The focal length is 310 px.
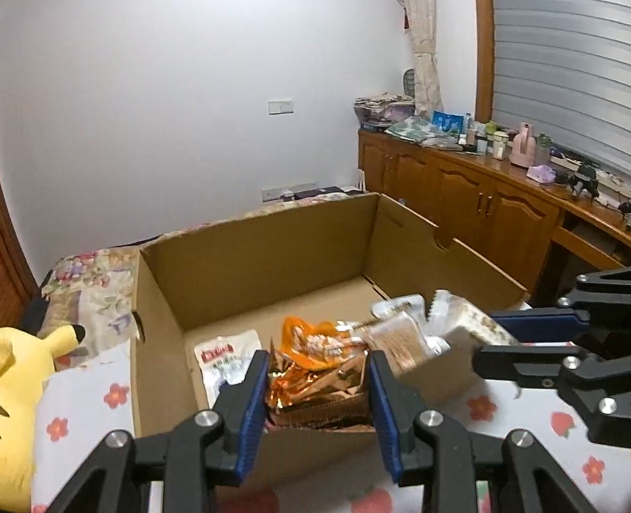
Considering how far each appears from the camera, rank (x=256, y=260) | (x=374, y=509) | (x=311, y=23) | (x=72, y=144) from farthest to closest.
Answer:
(x=311, y=23)
(x=72, y=144)
(x=256, y=260)
(x=374, y=509)

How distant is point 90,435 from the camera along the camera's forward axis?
0.223 metres

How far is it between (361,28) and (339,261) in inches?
85.47

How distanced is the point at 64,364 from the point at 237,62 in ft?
5.954

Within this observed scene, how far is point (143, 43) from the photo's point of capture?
1.278 metres

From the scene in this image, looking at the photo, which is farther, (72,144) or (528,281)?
(72,144)

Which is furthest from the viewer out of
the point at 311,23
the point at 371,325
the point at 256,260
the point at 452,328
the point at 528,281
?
the point at 311,23

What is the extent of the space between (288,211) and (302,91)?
1.859 metres

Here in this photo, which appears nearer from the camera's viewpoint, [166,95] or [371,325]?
[371,325]

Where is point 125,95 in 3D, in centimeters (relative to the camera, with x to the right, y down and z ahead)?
(-111.3, -97.1, 139.1)

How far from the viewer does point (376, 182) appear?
216.5 cm

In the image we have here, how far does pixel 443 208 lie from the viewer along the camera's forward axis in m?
1.629

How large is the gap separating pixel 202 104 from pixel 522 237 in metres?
1.892

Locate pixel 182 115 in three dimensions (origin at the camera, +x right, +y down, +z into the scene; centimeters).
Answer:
(-80.7, -87.1, 162.8)

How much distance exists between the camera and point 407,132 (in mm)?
1735

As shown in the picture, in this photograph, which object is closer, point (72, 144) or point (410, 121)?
point (72, 144)

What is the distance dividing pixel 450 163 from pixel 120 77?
193.9cm

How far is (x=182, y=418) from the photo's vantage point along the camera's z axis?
20.6 cm

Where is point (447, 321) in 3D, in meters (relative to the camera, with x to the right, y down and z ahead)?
(0.064, 0.031, 0.137)

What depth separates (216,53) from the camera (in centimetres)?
151.8

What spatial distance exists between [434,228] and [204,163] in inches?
71.85

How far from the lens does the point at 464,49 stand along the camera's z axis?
1492mm

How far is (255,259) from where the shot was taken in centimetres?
36.4
